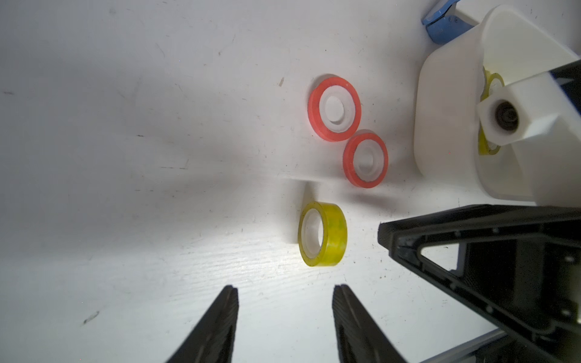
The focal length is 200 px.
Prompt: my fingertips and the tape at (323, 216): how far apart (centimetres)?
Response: About 6.8 cm

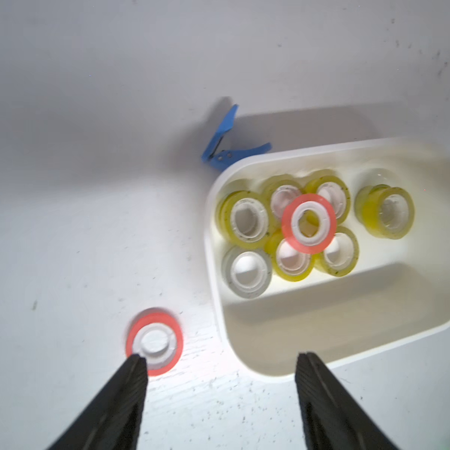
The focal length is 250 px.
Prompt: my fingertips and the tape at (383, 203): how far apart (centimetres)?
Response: About 24.5 cm

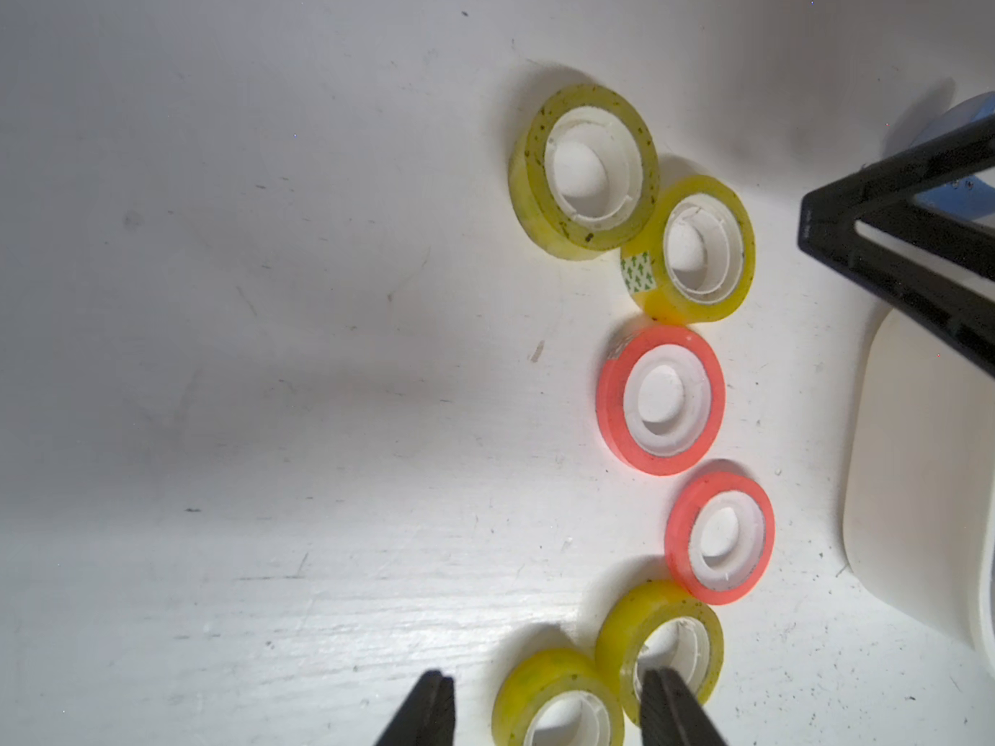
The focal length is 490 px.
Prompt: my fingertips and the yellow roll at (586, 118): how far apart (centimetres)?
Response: About 15.4 cm

